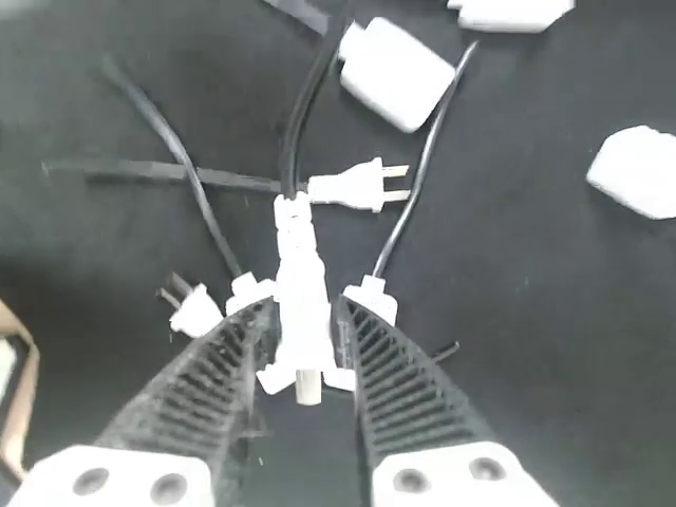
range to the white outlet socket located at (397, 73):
24.0 cm
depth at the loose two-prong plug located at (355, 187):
25.0 cm
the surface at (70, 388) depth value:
25.2 cm
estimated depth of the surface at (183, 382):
9.6 cm
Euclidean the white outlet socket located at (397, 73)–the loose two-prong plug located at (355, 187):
6.0 cm
